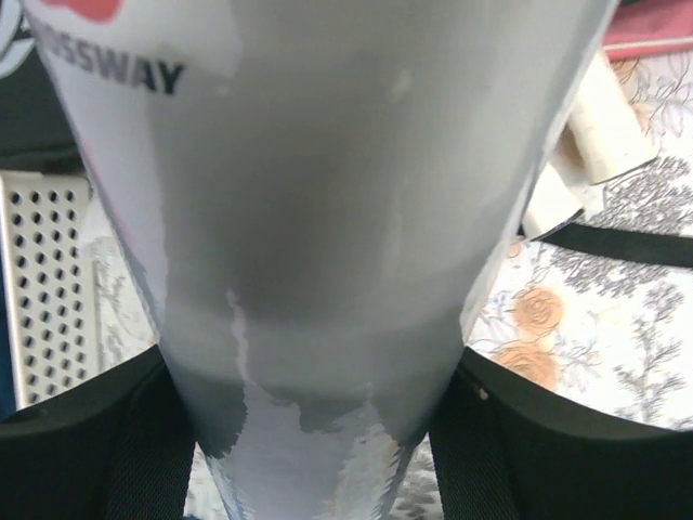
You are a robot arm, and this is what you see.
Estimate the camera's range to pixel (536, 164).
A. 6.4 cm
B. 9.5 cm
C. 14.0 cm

A.

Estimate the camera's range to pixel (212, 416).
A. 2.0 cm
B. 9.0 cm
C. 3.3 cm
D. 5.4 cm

B.

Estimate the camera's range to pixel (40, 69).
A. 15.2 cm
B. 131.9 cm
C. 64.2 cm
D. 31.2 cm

D.

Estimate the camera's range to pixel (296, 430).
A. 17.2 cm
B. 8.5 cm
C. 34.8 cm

B.

